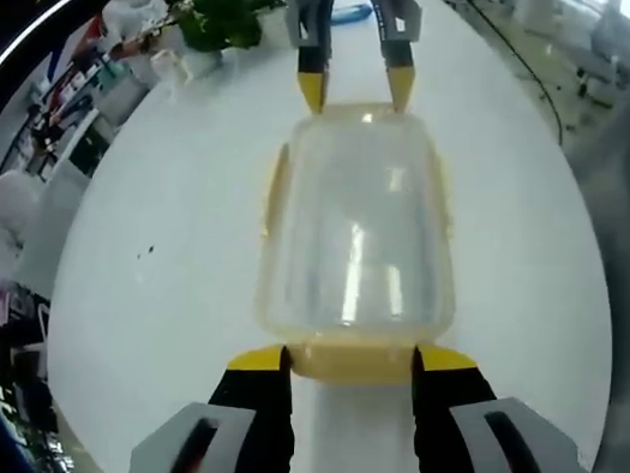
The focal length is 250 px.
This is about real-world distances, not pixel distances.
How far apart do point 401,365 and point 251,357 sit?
0.220ft

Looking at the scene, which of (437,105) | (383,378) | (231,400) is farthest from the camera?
(437,105)

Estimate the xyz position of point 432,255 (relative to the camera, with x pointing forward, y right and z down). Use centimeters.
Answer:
(19.0, 9.4, 1.6)

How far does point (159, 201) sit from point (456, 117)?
475 mm

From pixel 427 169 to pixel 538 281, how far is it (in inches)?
6.13

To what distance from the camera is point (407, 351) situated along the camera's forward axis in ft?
0.33

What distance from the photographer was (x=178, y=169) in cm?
39.2

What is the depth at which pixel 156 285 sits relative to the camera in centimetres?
29.6

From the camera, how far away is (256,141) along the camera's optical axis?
1.160 ft

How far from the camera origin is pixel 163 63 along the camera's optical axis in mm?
560

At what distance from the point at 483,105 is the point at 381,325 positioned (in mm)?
333

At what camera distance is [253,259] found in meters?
0.27

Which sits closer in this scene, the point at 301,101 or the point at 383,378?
the point at 383,378

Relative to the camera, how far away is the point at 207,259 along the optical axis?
0.935 feet

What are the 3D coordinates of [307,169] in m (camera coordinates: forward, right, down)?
(0.233, -0.008, -0.062)

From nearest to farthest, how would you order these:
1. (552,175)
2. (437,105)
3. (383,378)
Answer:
(383,378), (552,175), (437,105)

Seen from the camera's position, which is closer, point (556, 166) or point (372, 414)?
point (372, 414)

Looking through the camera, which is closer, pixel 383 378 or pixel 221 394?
pixel 221 394

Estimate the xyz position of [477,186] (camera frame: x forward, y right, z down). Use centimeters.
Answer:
(22.6, 17.0, -5.2)

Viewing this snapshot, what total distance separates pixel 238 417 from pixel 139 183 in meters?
0.53

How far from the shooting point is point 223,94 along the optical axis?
47.8 cm

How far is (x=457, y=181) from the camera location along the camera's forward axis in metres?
0.23

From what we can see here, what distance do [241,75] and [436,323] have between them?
623mm
